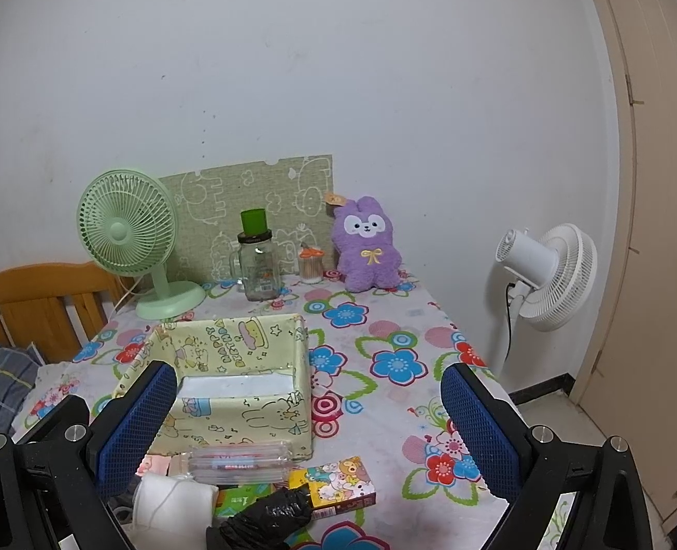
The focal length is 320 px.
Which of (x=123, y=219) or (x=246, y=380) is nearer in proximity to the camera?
(x=246, y=380)

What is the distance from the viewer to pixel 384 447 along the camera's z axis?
11.93 inches

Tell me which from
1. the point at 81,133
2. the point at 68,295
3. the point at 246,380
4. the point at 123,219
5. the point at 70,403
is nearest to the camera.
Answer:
the point at 70,403

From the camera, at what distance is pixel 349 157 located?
2.340 ft

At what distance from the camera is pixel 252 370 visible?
403 millimetres

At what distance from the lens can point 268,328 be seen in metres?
0.39

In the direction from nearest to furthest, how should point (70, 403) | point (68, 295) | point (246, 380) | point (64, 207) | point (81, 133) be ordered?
1. point (70, 403)
2. point (246, 380)
3. point (81, 133)
4. point (64, 207)
5. point (68, 295)

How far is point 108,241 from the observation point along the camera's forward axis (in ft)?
1.56

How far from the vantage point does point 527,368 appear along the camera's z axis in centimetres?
108.1

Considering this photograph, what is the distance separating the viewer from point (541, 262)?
0.67m

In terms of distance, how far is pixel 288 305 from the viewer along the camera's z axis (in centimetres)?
63.2

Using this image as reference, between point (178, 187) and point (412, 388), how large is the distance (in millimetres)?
663

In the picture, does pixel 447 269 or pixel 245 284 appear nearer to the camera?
pixel 245 284

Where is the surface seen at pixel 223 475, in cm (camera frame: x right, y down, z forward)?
(-10.0, 18.3, 23.5)

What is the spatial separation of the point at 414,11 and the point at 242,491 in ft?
3.19

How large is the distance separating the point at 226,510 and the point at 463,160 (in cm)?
84.5

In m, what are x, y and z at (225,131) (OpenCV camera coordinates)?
(-0.255, -0.331, 0.650)

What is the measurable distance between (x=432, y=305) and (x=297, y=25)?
0.69 metres

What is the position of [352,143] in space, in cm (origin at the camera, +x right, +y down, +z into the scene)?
(3.8, -30.6, 70.2)

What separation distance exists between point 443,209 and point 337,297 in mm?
376

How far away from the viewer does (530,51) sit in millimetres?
647

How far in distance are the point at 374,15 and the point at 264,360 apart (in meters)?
0.79
